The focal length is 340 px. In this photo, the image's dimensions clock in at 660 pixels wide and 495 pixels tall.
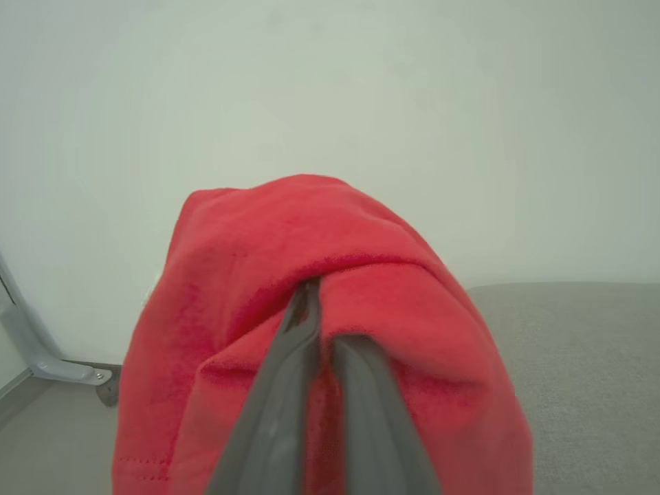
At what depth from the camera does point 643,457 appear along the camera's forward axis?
211 mm

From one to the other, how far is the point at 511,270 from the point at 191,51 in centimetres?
57.4

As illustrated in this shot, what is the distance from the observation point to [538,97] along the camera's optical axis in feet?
1.39

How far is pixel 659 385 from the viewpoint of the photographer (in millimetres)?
259

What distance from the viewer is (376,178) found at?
507 mm

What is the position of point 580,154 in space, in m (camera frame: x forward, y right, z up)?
(0.438, 0.335, 0.125)

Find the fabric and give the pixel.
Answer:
(309, 270)

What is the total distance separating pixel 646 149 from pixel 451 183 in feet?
0.82

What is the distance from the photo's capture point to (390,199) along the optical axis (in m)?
0.51

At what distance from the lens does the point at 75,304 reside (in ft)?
2.42

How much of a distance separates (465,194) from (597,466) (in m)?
0.36

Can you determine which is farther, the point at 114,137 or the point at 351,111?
the point at 114,137

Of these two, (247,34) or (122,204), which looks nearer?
(247,34)

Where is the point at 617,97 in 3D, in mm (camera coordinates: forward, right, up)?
(401, 354, 186)

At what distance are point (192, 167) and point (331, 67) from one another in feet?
0.88

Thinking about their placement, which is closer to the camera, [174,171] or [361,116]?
[361,116]

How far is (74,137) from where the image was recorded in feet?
1.88

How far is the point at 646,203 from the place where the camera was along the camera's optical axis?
44.3 cm
